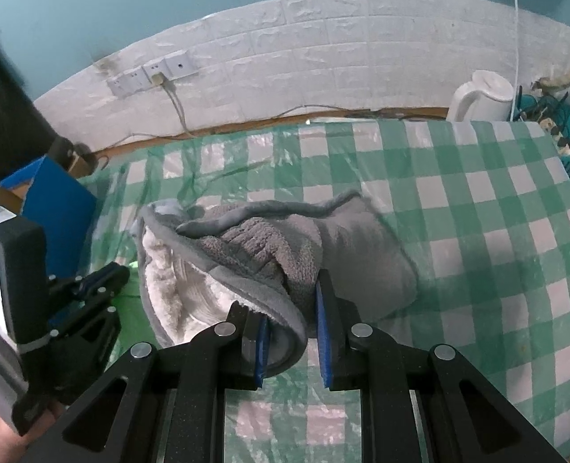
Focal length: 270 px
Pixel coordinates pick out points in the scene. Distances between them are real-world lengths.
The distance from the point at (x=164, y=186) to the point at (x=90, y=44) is seventy-two centimetres.
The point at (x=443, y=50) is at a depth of fifty-two centimetres.
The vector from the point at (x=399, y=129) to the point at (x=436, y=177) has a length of seven centimetres.
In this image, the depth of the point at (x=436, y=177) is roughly twenty-five centimetres.
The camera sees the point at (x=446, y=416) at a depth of five centimetres.
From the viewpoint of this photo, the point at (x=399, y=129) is twenty-seven centimetres away.
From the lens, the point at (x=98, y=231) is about twenty-nine centimetres away.
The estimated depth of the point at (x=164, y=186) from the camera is thirty-one centimetres.
